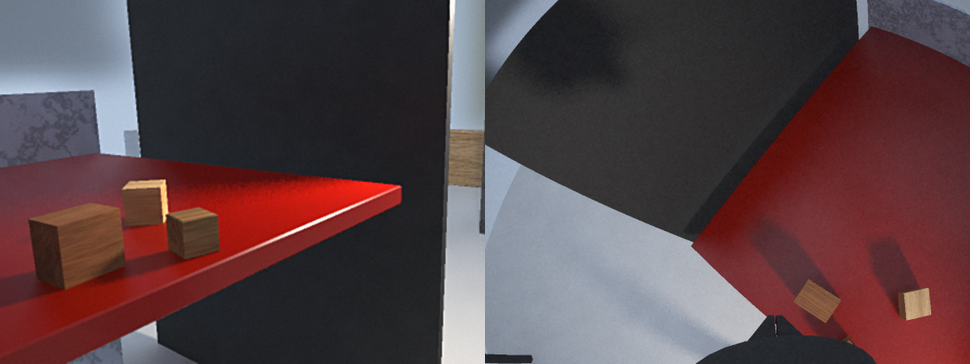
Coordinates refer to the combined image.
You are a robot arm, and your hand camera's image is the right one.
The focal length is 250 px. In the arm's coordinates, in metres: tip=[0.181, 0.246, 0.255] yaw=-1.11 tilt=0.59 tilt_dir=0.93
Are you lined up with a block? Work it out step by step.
Block: at (817, 301)
Going straight down, the gripper lands at: (812, 301)
Gap right in the image ≈ 0.007 m
Gap up in the image ≈ -0.001 m
Image right, in the arm's axes = (cos(yaw), sin(yaw)) = (cos(-1.11), sin(-1.11)) = (0.445, -0.896)
Image up, in the arm's axes = (-sin(yaw), cos(yaw)) = (0.896, 0.445)
Move = gap right × image right + gap up × image up = 0.007 × (0.445, -0.896) + (-0.001) × (0.896, 0.445) = (0.002, -0.007) m
Target = tip + move = (0.181, 0.246) + (0.002, -0.007) = (0.183, 0.239) m
Length of the move = √(0.002² + (-0.007)²) = 0.007 m
Lined up (within 0.02 m)? 0.007 < 0.02, so yes
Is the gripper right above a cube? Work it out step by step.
Cube: at (914, 303)
Going straight down, the gripper lands at: (812, 301)
Gap right in the image ≈ 0.180 m
Gap up in the image ≈ -0.022 m
Image right, in the arm's axes = (cos(yaw), sin(yaw)) = (cos(-1.11), sin(-1.11)) = (0.445, -0.896)
Image up, in the arm's axes = (-sin(yaw), cos(yaw)) = (0.896, 0.445)
Move = gap right × image right + gap up × image up = 0.180 × (0.445, -0.896) + (-0.022) × (0.896, 0.445) = (0.060, -0.171) m
Target = tip + move = (0.181, 0.246) + (0.060, -0.171) = (0.241, 0.075) m
Length of the move = √(0.060² + (-0.171)²) = 0.181 m
Lined up (within 0.02 m)? 0.181 ≥ 0.02, so no
